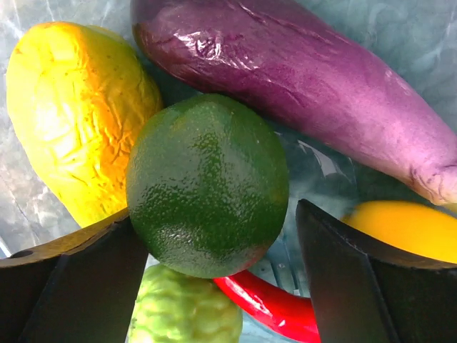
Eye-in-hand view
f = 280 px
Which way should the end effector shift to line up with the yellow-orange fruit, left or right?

left

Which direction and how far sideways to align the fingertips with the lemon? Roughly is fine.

8 centimetres to the right

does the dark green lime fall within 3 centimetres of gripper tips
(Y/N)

N

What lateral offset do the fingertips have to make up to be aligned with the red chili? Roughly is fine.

3 centimetres to the right

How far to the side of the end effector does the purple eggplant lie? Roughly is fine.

3 centimetres to the right

